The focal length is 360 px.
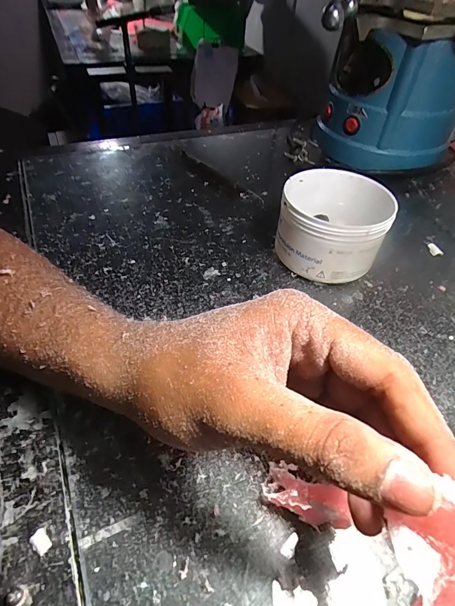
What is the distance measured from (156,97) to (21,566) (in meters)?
0.833

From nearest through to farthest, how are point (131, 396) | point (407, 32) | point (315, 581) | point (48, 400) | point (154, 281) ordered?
1. point (131, 396)
2. point (315, 581)
3. point (48, 400)
4. point (154, 281)
5. point (407, 32)

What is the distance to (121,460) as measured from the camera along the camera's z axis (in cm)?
20.0

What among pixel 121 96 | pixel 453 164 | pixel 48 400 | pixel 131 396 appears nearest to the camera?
pixel 131 396

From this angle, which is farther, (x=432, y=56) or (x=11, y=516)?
(x=432, y=56)

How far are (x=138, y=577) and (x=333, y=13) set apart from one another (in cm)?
46.4

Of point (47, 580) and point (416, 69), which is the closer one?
point (47, 580)

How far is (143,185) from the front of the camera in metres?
0.411

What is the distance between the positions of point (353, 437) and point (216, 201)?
327 millimetres

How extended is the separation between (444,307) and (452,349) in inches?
1.80

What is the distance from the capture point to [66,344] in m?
0.171

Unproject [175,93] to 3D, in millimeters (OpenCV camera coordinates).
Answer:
(-113, -452, 777)

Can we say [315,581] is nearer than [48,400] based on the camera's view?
Yes

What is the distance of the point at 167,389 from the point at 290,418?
0.047 meters

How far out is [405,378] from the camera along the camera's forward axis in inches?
5.08

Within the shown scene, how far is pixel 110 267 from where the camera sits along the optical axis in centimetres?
30.9

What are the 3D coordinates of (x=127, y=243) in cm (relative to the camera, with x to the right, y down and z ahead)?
(-9.3, -5.6, 33.7)

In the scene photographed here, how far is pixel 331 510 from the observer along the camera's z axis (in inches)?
7.02

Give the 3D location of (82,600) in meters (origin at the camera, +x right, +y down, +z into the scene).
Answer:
(-0.065, 0.134, 0.162)

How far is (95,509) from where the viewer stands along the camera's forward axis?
0.184 meters

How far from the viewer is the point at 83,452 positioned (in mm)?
204

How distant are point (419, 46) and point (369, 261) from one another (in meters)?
0.240

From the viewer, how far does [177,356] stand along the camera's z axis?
0.465ft
